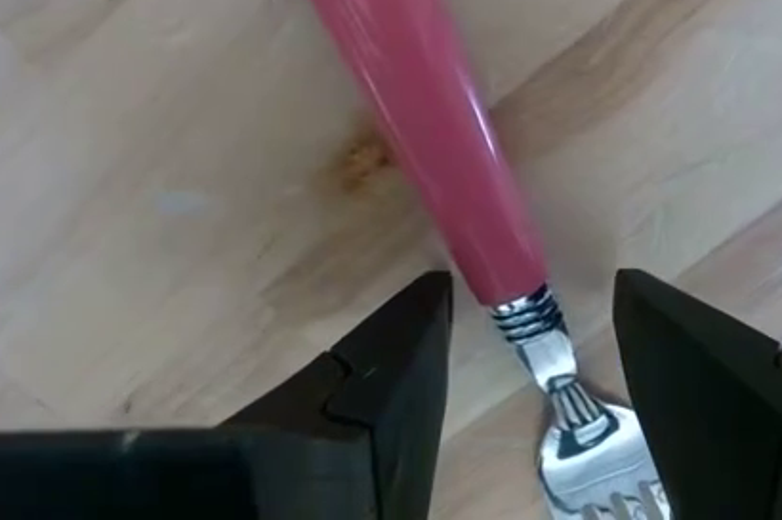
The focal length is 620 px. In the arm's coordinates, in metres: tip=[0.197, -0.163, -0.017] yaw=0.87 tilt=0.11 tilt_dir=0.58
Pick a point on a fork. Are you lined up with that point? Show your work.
Fork: at (483, 197)
Spot straight below the gripper: (526, 291)
Offset right in the picture: about -0.009 m
Offset up in the picture: about 0.025 m
Picture right, in the arm's axes = (cos(yaw), sin(yaw)) = (cos(0.87), sin(0.87)) = (0.645, 0.764)
Picture up, in the arm's axes = (-sin(yaw), cos(yaw)) = (-0.764, 0.645)
Move = offset right * picture right + offset up * picture up = -0.009 * (0.645, 0.764) + 0.025 * (-0.764, 0.645) = (-0.025, 0.009) m
New position = tip + move = (0.197, -0.163) + (-0.025, 0.009) = (0.172, -0.154) m
Distance to move = sqrt((-0.025)^2 + 0.009^2) = 0.027 m
Lined up (within 0.02 m)? 0.027 >= 0.02, so no
